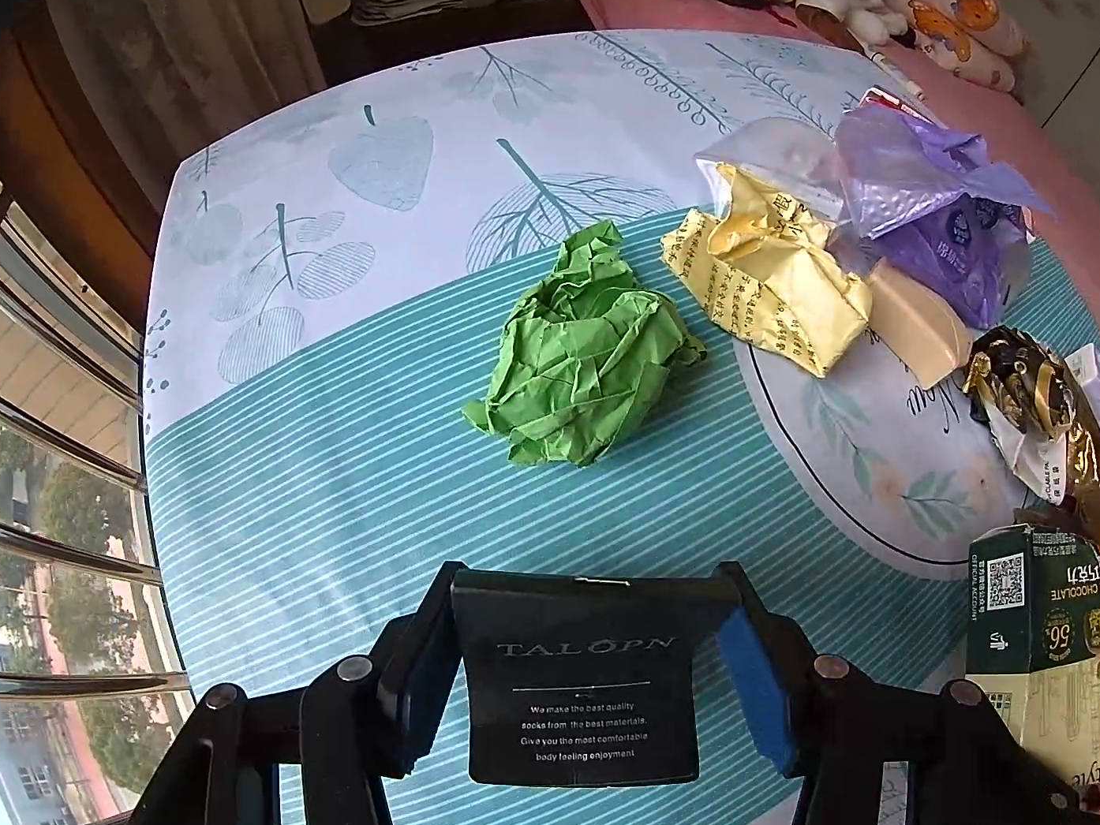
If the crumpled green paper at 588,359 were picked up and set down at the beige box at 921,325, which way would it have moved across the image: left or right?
Right.
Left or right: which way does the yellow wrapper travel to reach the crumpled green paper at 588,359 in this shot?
Left.
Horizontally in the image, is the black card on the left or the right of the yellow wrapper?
Left.
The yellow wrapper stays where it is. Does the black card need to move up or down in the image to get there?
Up.
